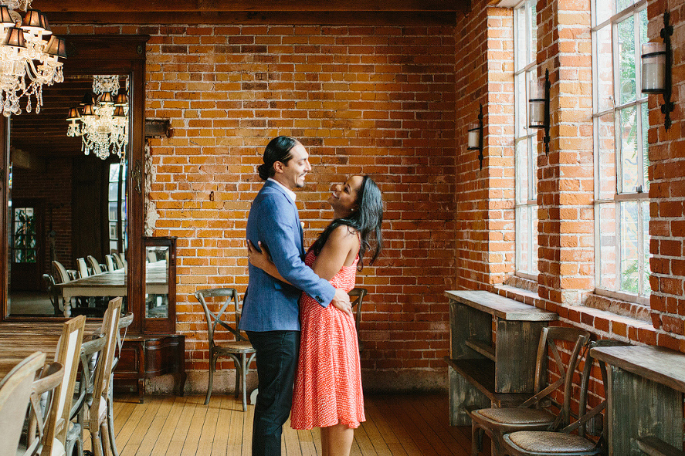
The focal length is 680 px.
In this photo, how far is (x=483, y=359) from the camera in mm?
4730

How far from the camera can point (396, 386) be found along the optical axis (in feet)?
19.6

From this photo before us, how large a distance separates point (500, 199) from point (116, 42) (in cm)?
350

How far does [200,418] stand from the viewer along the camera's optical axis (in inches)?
199

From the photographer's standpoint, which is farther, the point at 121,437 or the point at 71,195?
the point at 71,195

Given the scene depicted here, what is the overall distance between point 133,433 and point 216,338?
141 cm

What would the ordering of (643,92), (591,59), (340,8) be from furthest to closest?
(340,8) > (591,59) > (643,92)

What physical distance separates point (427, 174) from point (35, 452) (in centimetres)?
416

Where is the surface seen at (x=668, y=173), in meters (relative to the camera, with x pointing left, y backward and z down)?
(-1.31, -2.80, -0.22)

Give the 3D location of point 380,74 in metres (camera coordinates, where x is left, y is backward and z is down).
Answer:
(-0.33, -5.95, -1.35)

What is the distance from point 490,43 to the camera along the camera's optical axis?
16.5ft

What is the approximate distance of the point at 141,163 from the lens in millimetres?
5752

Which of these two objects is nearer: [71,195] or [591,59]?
[591,59]

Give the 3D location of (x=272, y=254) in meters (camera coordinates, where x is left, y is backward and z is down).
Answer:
(0.32, -3.08, 0.12)

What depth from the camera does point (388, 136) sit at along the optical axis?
19.5 ft

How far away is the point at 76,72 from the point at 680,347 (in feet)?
16.7

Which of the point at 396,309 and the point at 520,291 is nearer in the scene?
the point at 520,291

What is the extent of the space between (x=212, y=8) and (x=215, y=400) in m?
3.19

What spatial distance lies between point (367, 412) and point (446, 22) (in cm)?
336

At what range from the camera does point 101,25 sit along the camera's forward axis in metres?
5.83

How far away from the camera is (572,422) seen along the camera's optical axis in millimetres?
3500

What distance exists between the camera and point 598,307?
3570 mm

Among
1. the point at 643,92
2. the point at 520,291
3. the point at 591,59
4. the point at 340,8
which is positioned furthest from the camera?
the point at 340,8
